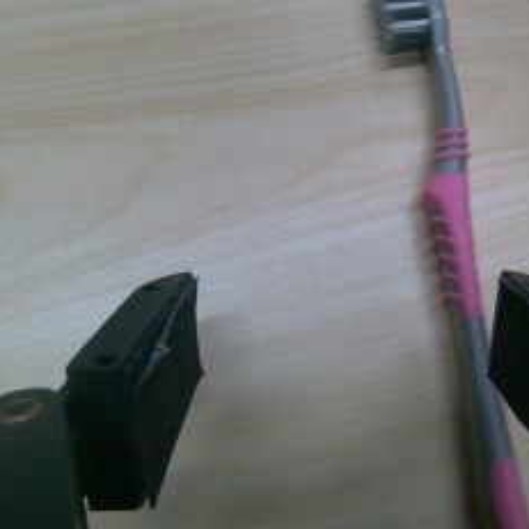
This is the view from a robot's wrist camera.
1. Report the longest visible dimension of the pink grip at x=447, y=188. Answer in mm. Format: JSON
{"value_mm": 32}
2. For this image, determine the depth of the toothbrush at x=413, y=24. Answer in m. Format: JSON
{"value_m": 0.14}
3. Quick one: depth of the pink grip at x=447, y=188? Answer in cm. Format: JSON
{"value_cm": 12}
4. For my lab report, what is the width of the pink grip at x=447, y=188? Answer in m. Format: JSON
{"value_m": 0.01}
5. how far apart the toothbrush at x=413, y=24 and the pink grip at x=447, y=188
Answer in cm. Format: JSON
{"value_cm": 5}
